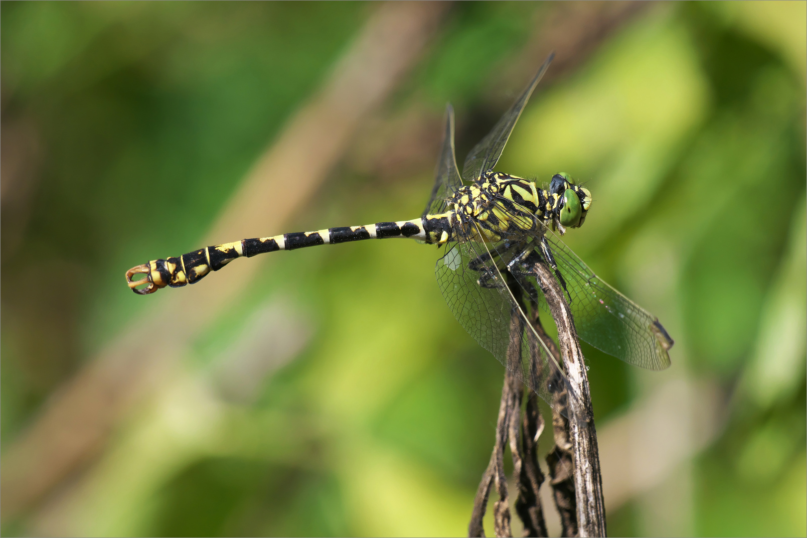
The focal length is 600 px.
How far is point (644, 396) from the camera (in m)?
0.081
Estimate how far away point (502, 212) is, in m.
0.062
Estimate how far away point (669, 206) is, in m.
0.078
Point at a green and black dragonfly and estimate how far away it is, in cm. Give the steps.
Position in the image: (481, 261)
Endpoints: (130, 269), (667, 334)
Apparent size = √((667 − 130)² + (334 − 269)²) = 541 px
Real size ≈ 5.4 cm
Distance = focal length × real size / apparent size = 600 × 5.4 / 541 = 6.0 cm
